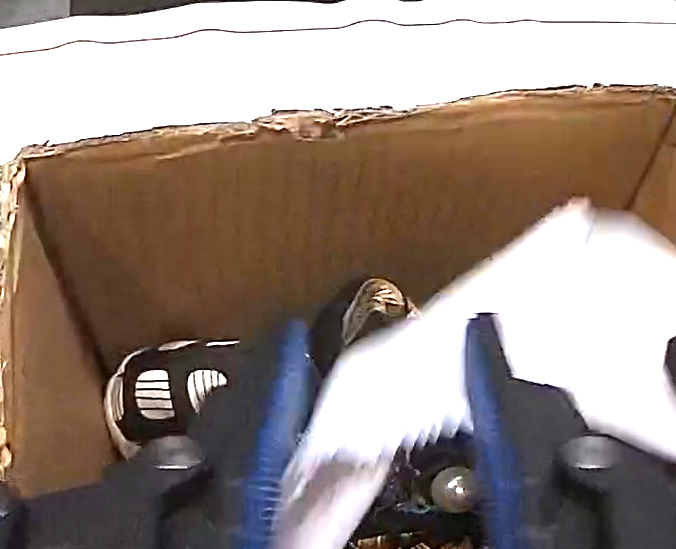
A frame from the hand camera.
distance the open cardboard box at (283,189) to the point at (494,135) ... 7.0 cm
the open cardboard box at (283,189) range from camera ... 19.5 cm
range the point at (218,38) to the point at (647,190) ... 33.0 cm
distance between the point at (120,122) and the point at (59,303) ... 23.5 cm
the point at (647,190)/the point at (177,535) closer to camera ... the point at (177,535)
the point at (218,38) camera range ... 44.8 cm
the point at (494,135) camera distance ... 20.0 cm
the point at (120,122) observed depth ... 38.9 cm
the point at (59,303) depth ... 18.6 cm
